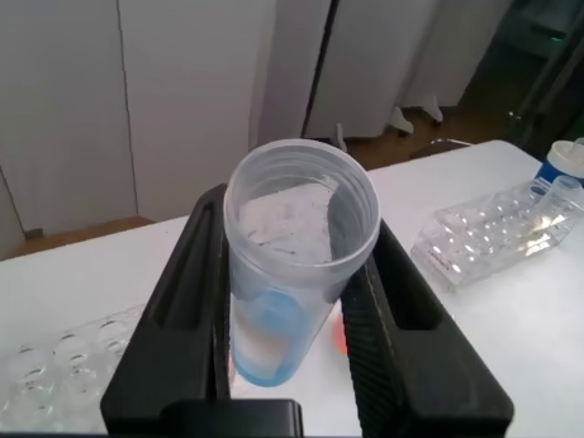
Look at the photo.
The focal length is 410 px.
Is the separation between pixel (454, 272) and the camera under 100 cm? Yes.
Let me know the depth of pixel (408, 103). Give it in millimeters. About 2442 mm.
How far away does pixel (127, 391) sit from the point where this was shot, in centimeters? About 6 cm.
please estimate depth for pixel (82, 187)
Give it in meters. About 1.33 m.
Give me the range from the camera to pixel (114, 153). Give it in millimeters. About 1303 mm.
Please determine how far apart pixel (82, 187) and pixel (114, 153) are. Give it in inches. About 7 in.
